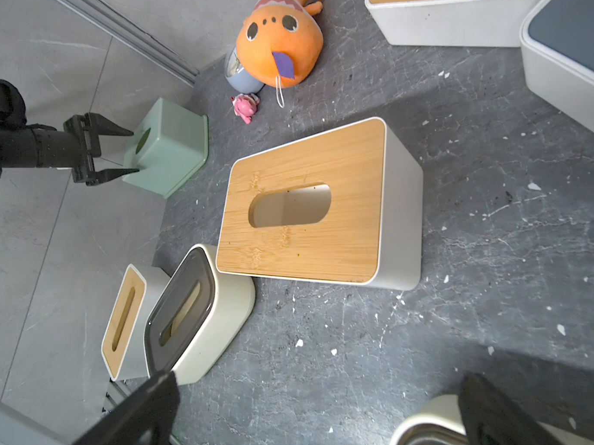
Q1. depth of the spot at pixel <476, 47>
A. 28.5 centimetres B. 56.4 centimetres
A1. A. 28.5 centimetres

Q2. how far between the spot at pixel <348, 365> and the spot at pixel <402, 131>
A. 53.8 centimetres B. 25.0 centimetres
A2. B. 25.0 centimetres

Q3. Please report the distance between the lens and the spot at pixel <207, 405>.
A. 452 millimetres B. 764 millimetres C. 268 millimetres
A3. A. 452 millimetres

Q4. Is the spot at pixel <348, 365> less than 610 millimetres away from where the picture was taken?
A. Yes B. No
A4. A. Yes

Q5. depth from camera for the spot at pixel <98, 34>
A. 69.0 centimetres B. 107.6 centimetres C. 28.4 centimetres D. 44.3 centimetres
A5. A. 69.0 centimetres

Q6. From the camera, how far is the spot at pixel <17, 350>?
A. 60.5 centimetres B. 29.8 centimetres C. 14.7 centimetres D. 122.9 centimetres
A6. A. 60.5 centimetres

